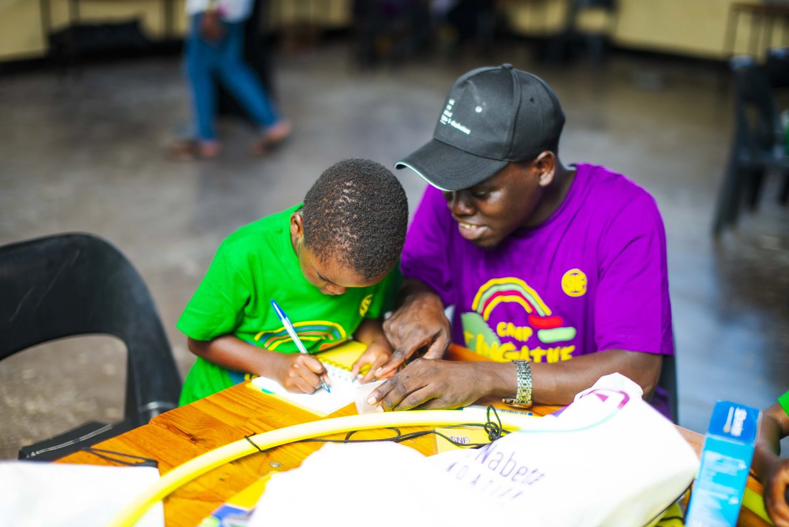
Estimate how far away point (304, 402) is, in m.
1.446
